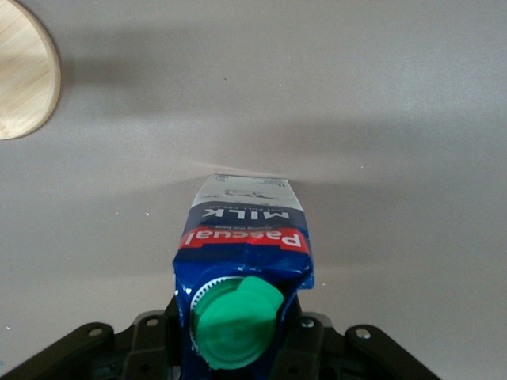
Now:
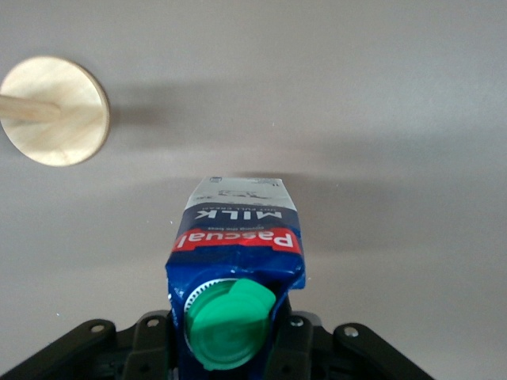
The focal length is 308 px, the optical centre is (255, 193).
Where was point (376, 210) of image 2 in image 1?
[411, 200]
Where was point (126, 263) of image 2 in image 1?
[92, 265]
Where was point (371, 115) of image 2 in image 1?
[412, 74]
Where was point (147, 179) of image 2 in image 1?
[115, 158]
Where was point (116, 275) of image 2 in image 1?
[79, 279]
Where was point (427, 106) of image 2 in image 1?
[487, 61]
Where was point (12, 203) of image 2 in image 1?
out of view
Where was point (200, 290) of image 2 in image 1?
moved
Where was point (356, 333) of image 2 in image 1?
on the gripper
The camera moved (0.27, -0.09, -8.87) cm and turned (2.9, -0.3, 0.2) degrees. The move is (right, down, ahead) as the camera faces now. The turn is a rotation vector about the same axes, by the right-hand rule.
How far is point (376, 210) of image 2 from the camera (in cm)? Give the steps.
In image 1: (411, 200)
Lens distortion: small
Without the rotation = (411, 200) rotated by (-2.9, 0.3, -0.2) degrees = (413, 215)
Disparity in x = 413 - 376 = 37 px
Pixels from centre = 413 - 255 = 158 px
Depth = (focal length × move right - pixels from centre × move ahead) / disparity = (308 × 0.27 - 158 × (-8.87)) / 37 = (83.16 - (-1401.46)) / 37 = 1484.62 / 37 = 40.1 cm
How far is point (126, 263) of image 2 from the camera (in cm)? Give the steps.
In image 1: (92, 265)
Lens distortion: small
Without the rotation = (92, 265) rotated by (-2.9, 0.3, -0.2) degrees = (92, 282)
Disparity in x = 92 - 126 = -34 px
Pixels from centre = 92 - 255 = -163 px
Depth = (focal length × move right - pixels from centre × move ahead) / disparity = (308 × 0.27 - (-163) × (-8.87)) / (-34) = (83.16 - 1445.81) / (-34) = -1362.65 / (-34) = 40.1 cm
